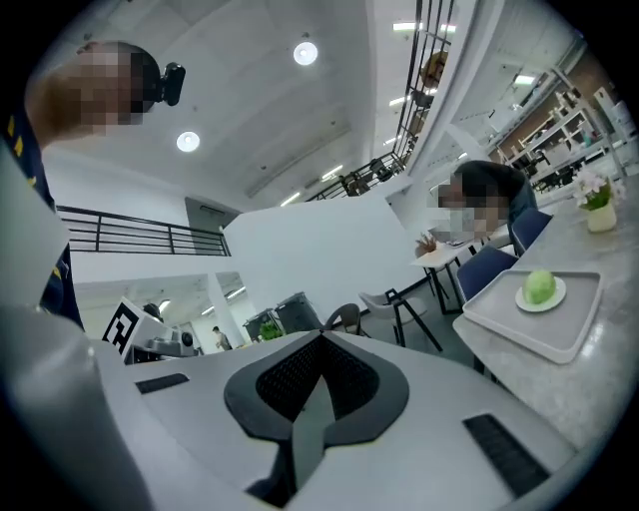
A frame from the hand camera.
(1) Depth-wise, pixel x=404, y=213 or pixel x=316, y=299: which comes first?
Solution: pixel x=316, y=299
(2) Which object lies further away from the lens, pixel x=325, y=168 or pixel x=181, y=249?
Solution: pixel x=325, y=168
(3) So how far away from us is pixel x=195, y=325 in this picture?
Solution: roughly 5.61 meters
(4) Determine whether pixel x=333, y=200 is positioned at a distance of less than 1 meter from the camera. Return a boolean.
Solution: false
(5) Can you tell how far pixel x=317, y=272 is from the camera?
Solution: roughly 3.17 meters
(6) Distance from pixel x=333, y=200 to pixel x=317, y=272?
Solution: roughly 1.63 meters
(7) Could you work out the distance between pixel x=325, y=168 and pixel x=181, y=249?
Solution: roughly 6.85 meters
